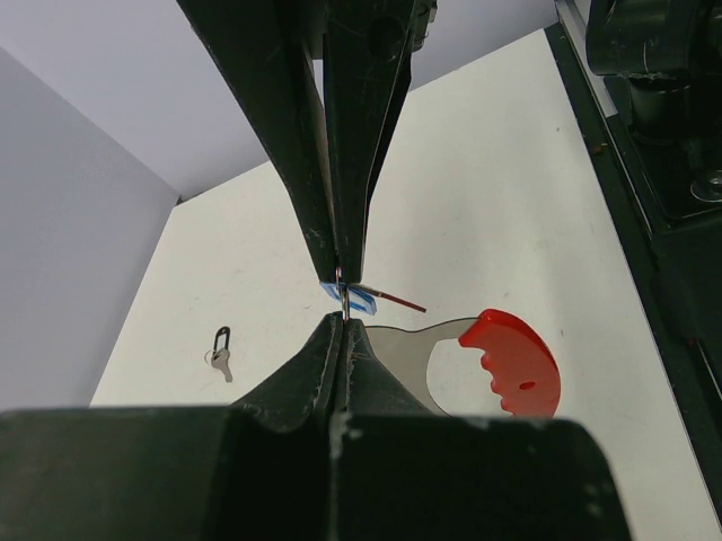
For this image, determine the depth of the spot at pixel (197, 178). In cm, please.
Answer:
Roughly 87.1 cm from the viewpoint.
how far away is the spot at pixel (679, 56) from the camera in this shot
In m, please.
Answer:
0.279 m, roughly.
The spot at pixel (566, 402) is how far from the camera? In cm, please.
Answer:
It's roughly 30.8 cm from the lens.
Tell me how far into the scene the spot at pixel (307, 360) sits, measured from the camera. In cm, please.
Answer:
Somewhere near 10.3 cm.
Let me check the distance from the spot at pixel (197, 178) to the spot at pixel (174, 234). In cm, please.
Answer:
About 13.8 cm apart.
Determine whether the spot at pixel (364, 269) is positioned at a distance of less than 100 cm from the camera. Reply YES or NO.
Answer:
YES.
